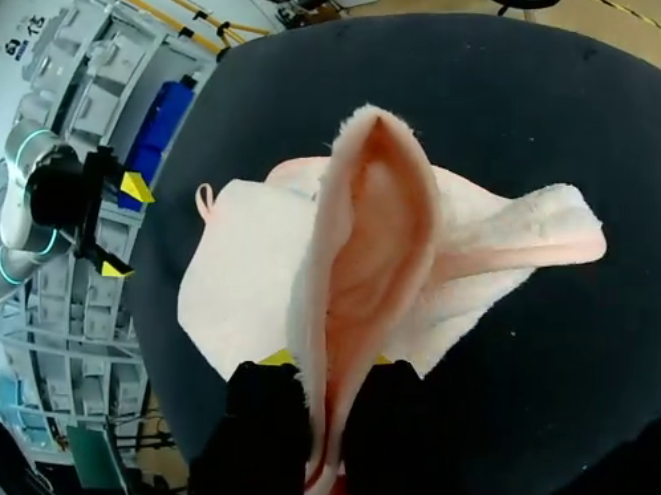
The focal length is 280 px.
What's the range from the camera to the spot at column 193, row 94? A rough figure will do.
~137 cm
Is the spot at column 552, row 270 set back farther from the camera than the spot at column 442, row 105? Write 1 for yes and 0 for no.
0
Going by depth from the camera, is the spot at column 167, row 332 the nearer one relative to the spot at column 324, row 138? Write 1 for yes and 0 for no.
0
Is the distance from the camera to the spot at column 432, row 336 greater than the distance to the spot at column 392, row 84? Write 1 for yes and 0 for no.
0
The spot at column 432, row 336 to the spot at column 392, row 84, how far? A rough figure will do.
~21 cm
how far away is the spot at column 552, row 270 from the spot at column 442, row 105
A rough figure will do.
~14 cm
